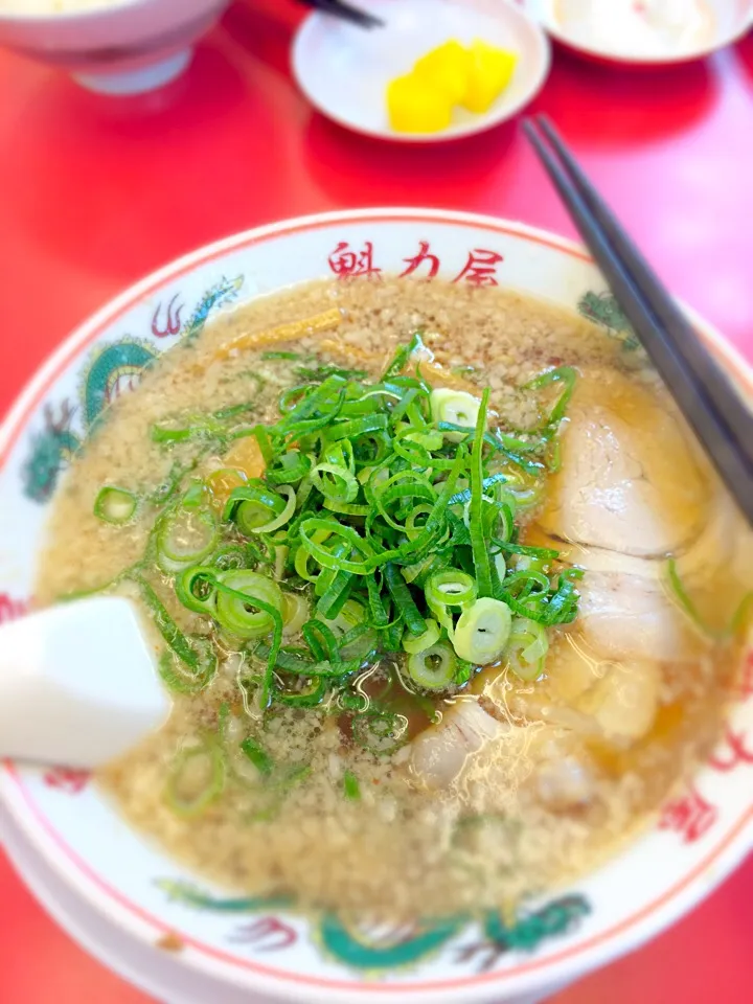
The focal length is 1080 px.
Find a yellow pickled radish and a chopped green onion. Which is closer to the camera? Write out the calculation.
Yellow pickled radish: pixel (487, 74), depth ≈ 41.2 cm
Chopped green onion: pixel (196, 780), depth ≈ 25.8 cm
Depths: 25.8 < 41.2
Closer: chopped green onion
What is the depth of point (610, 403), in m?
0.312
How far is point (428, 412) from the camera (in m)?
0.304
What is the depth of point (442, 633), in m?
0.267
